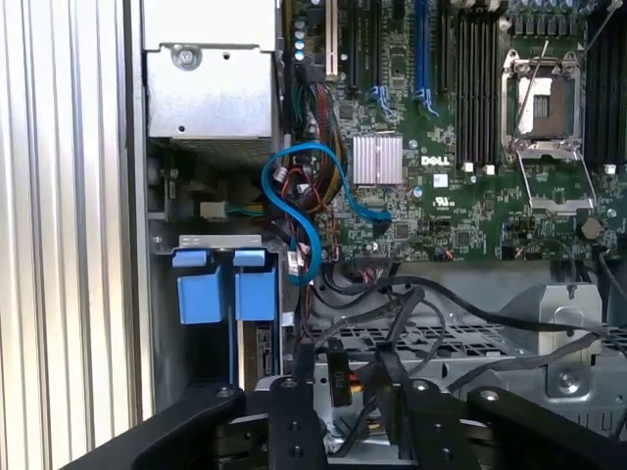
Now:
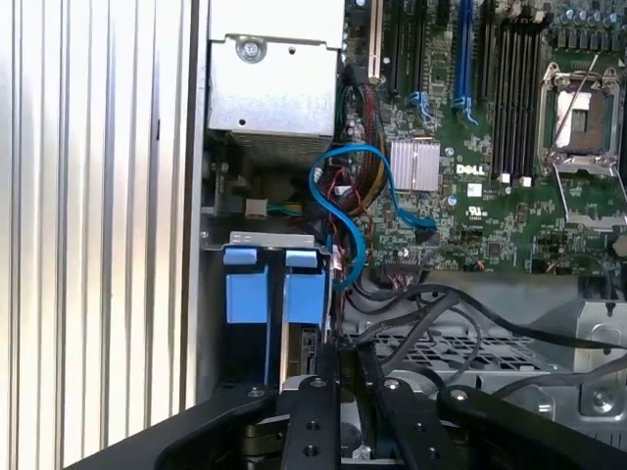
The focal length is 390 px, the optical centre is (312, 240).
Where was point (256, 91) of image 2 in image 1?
[193, 97]
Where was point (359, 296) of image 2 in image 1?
[330, 291]
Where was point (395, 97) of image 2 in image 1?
[356, 93]
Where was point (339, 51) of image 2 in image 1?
[273, 53]
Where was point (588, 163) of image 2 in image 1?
[552, 147]
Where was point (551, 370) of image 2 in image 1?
[517, 355]
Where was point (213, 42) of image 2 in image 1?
[148, 52]
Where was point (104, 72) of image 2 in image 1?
[68, 84]
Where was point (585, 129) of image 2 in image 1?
[548, 115]
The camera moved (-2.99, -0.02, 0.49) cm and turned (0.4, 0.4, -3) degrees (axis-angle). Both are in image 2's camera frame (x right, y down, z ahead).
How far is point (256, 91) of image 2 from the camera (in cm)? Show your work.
In image 1: (193, 97)
Lens distortion: small
Corrected for the turn = (193, 97) rotated by (-0.4, -0.4, 3) degrees = (198, 94)
Shift in x = 198 − 256 = -58 px
Pixels from centre = 198 − 312 = -114 px
Depth = (focal length × move right − pixels from centre × move ahead) ÷ shift = (390 × (-2.99) − (-114) × 0.49) ÷ (-58) = (-1166.1 − (-55.86)) ÷ (-58) = -1110.24 ÷ (-58) = 19.1 cm
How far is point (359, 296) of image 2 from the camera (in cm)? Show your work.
In image 1: (330, 291)
Lens distortion: small
Corrected for the turn = (330, 291) rotated by (-0.4, -0.4, 3) degrees = (325, 295)
Shift in x = 325 − 359 = -34 px
Pixels from centre = 325 − 312 = 13 px
Depth = (focal length × move right − pixels from centre × move ahead) ÷ shift = (390 × (-2.99) − 13 × 0.49) ÷ (-34) = (-1166.1 − 6.37) ÷ (-34) = -1172.47 ÷ (-34) = 34.5 cm
